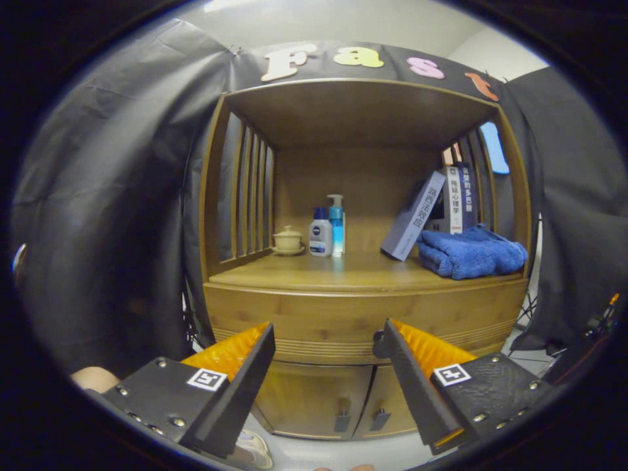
In this image, the depth of the spot at 470,227 is roughly 16.3 inches.
Along the camera's viewing axis, the spot at 470,325 is 9.8 inches out.
Between the spot at 424,326 and the spot at 398,140, the more distant from the lens is the spot at 398,140.
The distance between the camera and the spot at 260,250 comes out to 22.1 inches.
